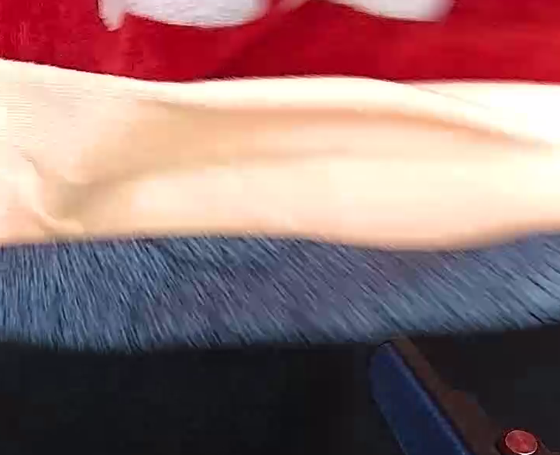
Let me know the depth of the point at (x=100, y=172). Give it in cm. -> 15.6
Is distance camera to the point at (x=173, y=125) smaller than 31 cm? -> yes
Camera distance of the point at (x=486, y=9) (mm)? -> 137
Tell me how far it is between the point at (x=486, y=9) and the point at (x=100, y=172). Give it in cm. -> 14.3
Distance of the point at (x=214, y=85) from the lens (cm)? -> 14.5
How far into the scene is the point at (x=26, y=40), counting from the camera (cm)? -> 13.6
